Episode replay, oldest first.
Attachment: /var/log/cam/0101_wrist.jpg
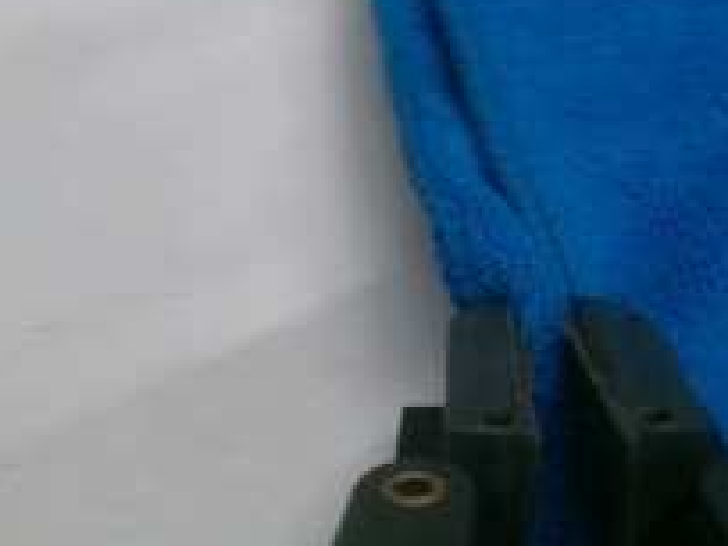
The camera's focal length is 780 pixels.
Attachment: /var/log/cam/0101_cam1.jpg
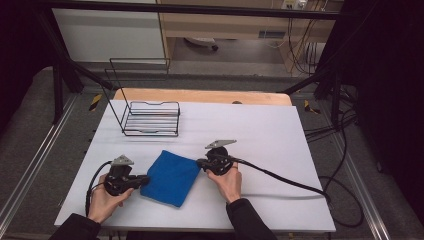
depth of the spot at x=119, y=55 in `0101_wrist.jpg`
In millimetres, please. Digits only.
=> 142
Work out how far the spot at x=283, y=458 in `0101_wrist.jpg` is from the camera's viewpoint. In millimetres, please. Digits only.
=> 114
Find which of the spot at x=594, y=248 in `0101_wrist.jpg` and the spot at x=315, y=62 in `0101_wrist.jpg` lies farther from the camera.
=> spot at x=315, y=62 in `0101_wrist.jpg`
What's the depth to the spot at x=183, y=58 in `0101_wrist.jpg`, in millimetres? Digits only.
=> 143
